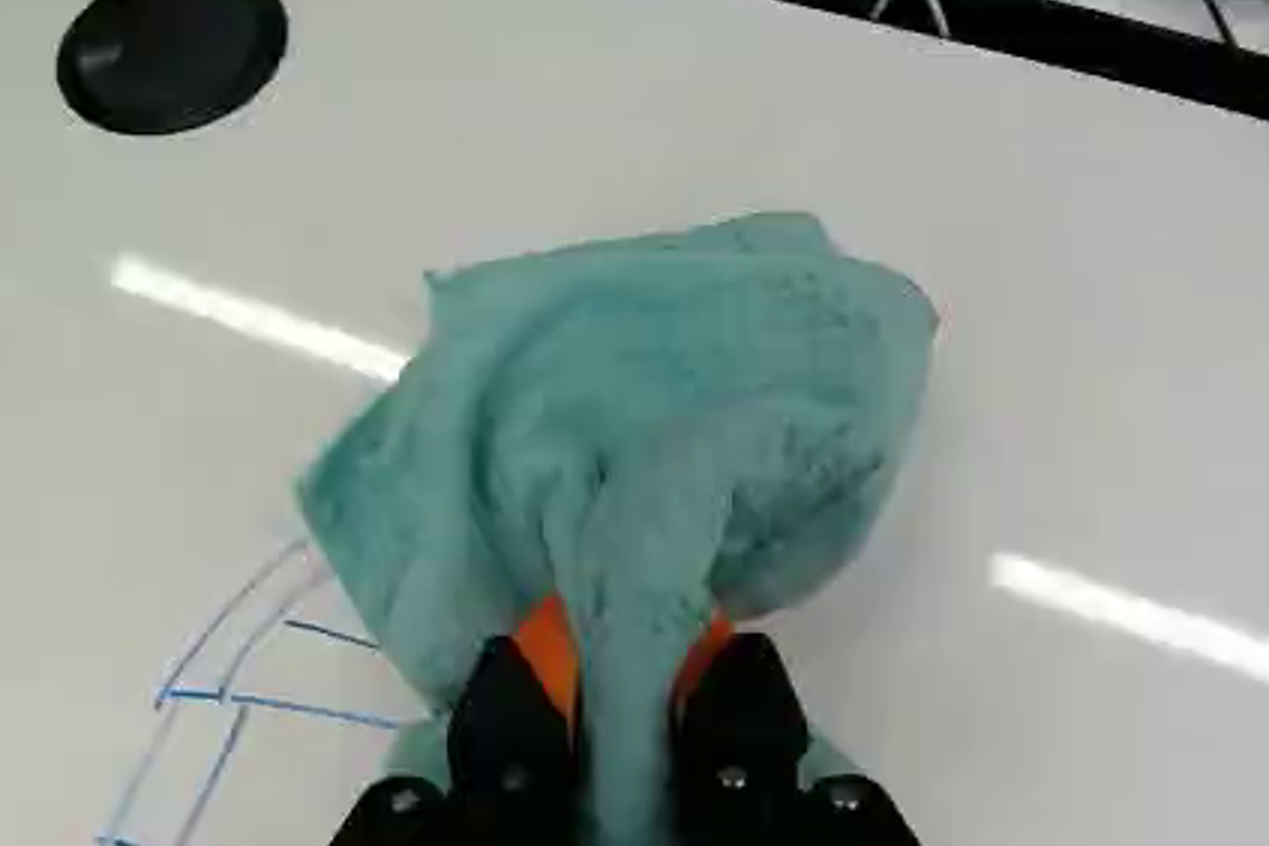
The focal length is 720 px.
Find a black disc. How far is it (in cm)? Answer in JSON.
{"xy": [181, 43], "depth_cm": 27.9}
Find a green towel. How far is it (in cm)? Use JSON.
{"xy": [721, 463], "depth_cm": 14.0}
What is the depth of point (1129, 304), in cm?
24.1
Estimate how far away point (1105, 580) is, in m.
0.212
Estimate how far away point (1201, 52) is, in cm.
27.2
